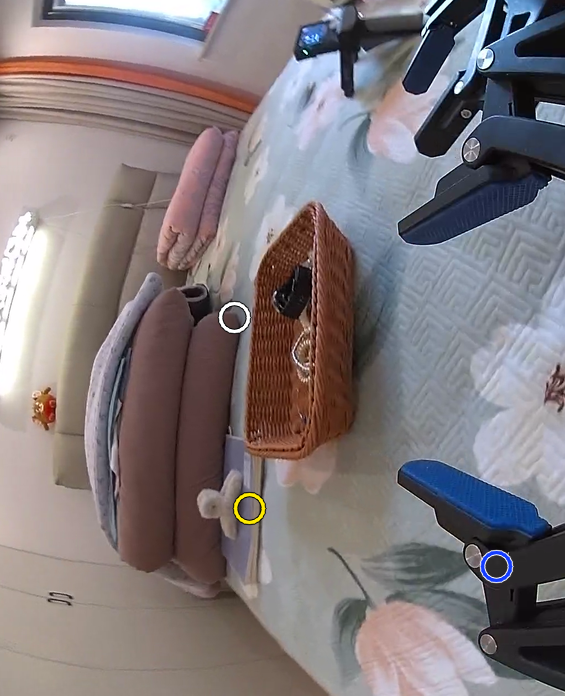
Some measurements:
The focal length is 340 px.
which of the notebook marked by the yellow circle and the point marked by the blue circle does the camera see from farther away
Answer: the notebook marked by the yellow circle
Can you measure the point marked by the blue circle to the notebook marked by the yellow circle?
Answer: about 0.530 m
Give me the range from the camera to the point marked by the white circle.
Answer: about 0.768 m
